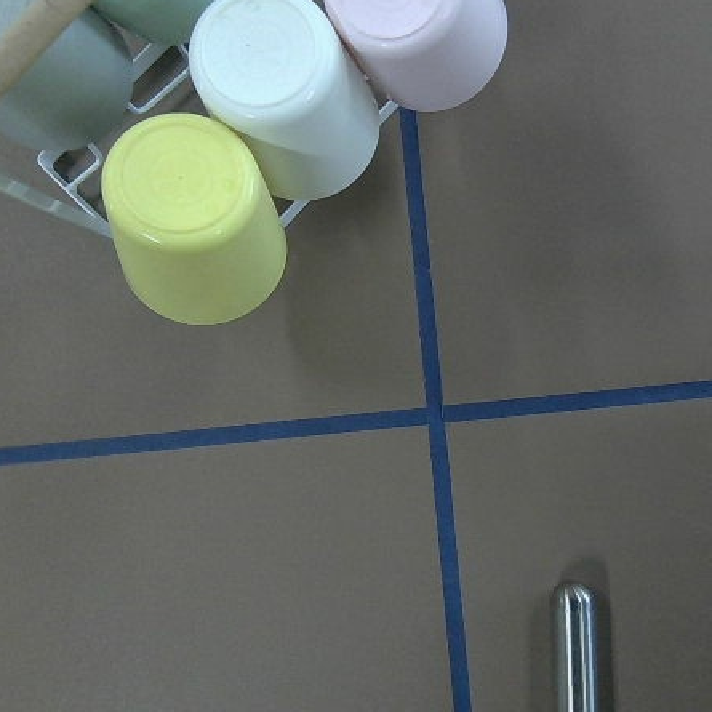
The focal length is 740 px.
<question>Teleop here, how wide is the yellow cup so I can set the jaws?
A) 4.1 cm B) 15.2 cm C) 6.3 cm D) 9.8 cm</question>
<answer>C</answer>
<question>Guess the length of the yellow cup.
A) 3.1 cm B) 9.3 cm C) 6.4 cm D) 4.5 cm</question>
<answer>B</answer>
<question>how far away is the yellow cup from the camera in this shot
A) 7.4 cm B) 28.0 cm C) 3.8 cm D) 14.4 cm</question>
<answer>B</answer>
